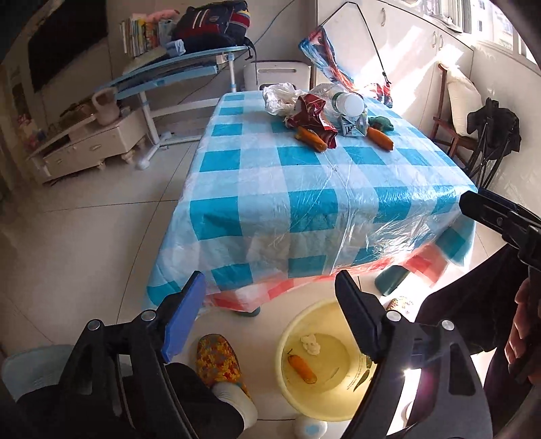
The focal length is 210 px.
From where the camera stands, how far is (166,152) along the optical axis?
1.177 meters

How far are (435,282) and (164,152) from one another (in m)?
1.473

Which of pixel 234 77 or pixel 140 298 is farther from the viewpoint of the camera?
pixel 234 77

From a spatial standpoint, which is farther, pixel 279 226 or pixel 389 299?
pixel 389 299

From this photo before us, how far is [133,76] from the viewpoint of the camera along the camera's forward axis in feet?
2.227

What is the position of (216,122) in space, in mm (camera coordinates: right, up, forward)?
(-108, 198, 384)

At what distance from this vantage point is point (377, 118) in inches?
13.95

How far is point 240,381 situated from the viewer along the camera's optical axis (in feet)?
1.187

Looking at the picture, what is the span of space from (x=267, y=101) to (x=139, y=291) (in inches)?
27.08

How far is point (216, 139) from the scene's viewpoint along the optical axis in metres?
0.329

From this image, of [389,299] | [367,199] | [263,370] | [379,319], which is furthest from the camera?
[389,299]

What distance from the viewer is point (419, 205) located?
227 mm

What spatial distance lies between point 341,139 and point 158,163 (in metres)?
1.121

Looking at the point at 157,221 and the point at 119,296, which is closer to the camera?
the point at 119,296

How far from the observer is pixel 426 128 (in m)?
1.062

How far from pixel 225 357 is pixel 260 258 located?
317mm

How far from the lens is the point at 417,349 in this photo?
52mm

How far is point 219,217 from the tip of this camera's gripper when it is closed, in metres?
0.113

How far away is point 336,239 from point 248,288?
172 mm

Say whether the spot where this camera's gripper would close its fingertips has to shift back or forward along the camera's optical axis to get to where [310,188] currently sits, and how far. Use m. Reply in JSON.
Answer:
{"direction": "forward", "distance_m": 0.100}

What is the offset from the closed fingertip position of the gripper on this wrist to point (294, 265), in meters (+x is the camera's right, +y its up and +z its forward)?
(0.037, -0.033, 0.168)

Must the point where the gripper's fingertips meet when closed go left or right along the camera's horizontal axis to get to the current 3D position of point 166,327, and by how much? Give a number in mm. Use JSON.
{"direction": "left", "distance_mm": 39}

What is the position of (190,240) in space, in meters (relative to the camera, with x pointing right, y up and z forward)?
(-0.094, -0.025, 0.235)

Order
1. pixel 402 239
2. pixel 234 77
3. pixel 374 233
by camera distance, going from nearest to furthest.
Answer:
pixel 374 233 → pixel 402 239 → pixel 234 77

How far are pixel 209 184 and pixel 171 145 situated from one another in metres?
1.247

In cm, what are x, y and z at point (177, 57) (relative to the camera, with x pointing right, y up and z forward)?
(-38.1, 67.4, 60.8)

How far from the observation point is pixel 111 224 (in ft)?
2.610
